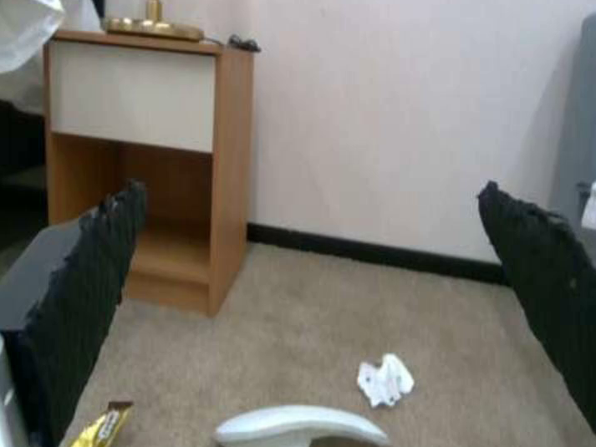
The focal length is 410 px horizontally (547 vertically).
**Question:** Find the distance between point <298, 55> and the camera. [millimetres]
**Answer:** approx. 1127 mm

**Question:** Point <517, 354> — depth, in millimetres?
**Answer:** approx. 881 mm

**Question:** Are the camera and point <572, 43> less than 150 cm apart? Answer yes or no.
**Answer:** yes

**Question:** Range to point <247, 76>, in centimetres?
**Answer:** approx. 99.1 cm

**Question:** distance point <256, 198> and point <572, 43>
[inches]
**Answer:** approx. 34.8 in

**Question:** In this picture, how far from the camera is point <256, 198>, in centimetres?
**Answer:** approx. 120.3 cm

